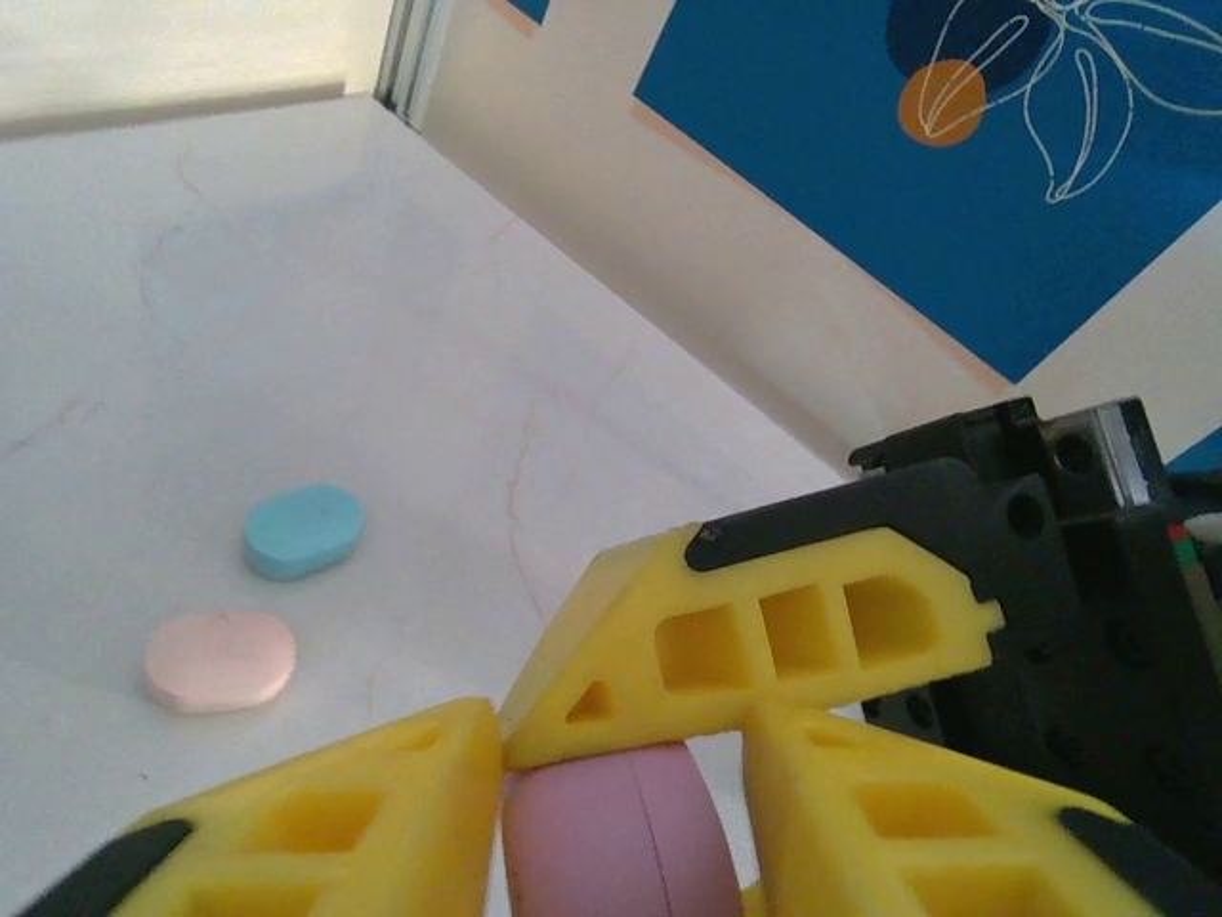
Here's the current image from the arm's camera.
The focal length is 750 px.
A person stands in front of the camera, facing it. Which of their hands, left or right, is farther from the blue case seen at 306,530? left
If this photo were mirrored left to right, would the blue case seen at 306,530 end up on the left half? no
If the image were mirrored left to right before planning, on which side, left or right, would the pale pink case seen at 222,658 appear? right
